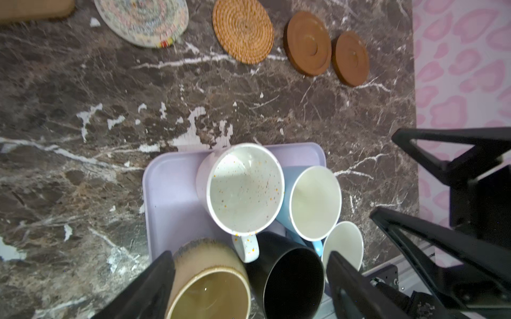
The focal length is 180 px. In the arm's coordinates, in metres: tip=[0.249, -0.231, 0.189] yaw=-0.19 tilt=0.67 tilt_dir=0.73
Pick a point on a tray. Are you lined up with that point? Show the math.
Tray: at (180, 222)
Where the gripper would land, going straight down: (192, 204)
Offset right in the image ≈ -0.015 m
Offset up in the image ≈ -0.021 m
Image right, in the arm's axes = (cos(yaw), sin(yaw)) = (cos(-0.19), sin(-0.19)) = (0.982, -0.189)
Image up, in the arm's axes = (-sin(yaw), cos(yaw)) = (0.189, 0.982)
Move = offset right × image right + offset up × image up = -0.015 × (0.982, -0.189) + (-0.021) × (0.189, 0.982) = (-0.019, -0.018) m
Goal = tip + move = (0.249, -0.231) + (-0.019, -0.018) = (0.230, -0.249) m
Distance to move = √((-0.019)² + (-0.018)²) = 0.026 m
Lined up (within 0.02 m)? 0.026 ≥ 0.02, so no
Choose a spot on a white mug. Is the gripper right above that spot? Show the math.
White mug: at (240, 175)
Where the gripper would land, going straight down: (192, 204)
Offset right in the image ≈ 0.070 m
Offset up in the image ≈ 0.037 m
Image right, in the arm's axes = (cos(yaw), sin(yaw)) = (cos(-0.19), sin(-0.19)) = (0.982, -0.189)
Image up, in the arm's axes = (-sin(yaw), cos(yaw)) = (0.189, 0.982)
Move = offset right × image right + offset up × image up = 0.070 × (0.982, -0.189) + 0.037 × (0.189, 0.982) = (0.076, 0.023) m
Goal = tip + move = (0.249, -0.231) + (0.076, 0.023) = (0.325, -0.208) m
Distance to move = √(0.076² + 0.023²) = 0.079 m
Lined up (within 0.02 m)? 0.079 ≥ 0.02, so no
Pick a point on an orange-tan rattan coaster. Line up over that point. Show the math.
Orange-tan rattan coaster: at (242, 23)
Where the gripper would land, going straight down: (192, 204)
Offset right in the image ≈ 0.072 m
Offset up in the image ≈ 0.264 m
Image right, in the arm's axes = (cos(yaw), sin(yaw)) = (cos(-0.19), sin(-0.19)) = (0.982, -0.189)
Image up, in the arm's axes = (-sin(yaw), cos(yaw)) = (0.189, 0.982)
Move = offset right × image right + offset up × image up = 0.072 × (0.982, -0.189) + 0.264 × (0.189, 0.982) = (0.121, 0.246) m
Goal = tip + move = (0.249, -0.231) + (0.121, 0.246) = (0.370, 0.015) m
Distance to move = √(0.121² + 0.246²) = 0.274 m
Lined up before the move (within 0.02 m)? 0.274 ≥ 0.02, so no
